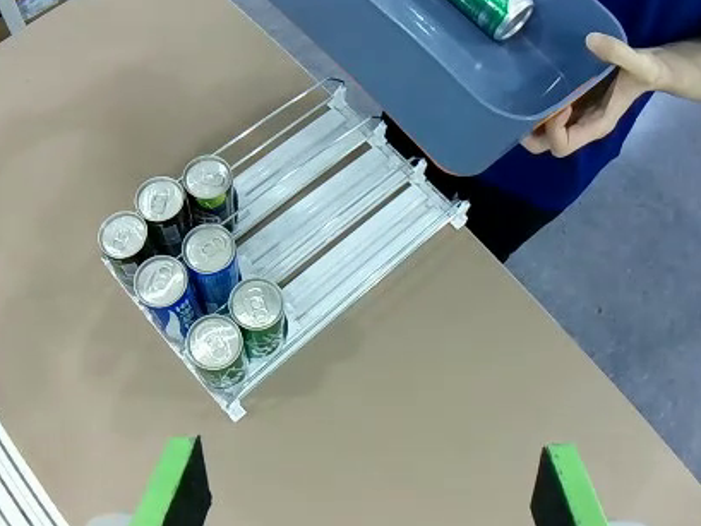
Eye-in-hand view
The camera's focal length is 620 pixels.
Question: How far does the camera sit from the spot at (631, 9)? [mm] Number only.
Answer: 544

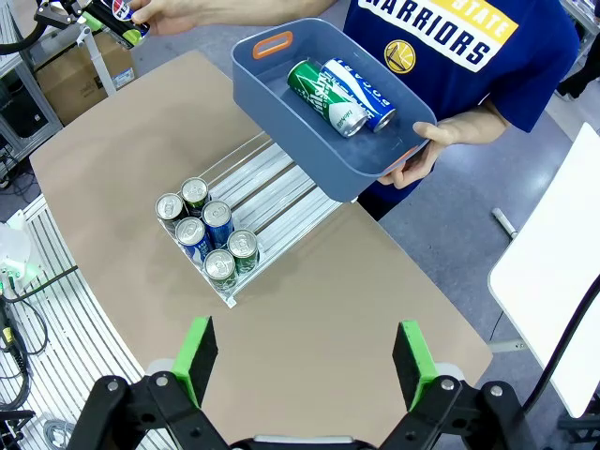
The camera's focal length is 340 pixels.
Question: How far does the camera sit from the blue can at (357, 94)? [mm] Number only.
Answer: 468

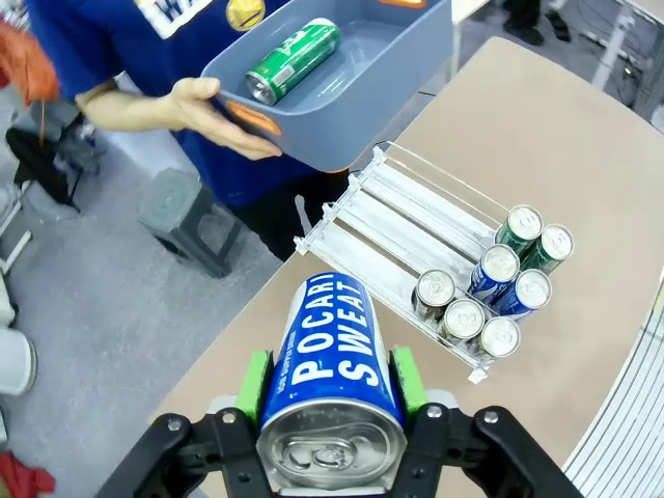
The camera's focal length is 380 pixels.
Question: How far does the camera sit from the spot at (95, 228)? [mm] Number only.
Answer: 1887

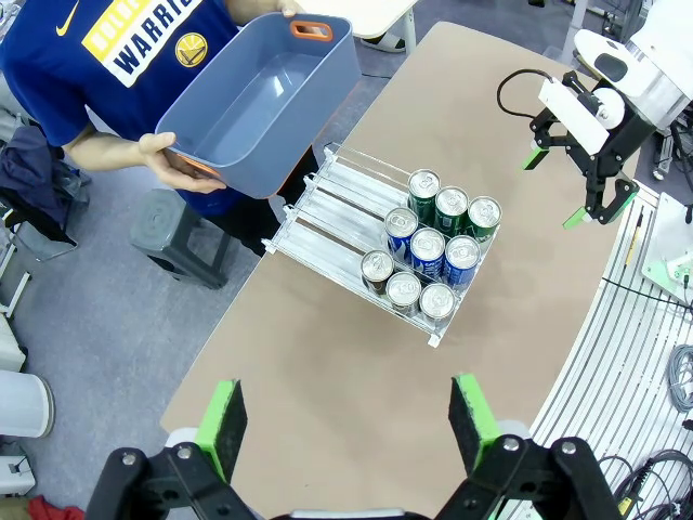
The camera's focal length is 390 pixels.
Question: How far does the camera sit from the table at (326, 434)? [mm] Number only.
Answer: 642

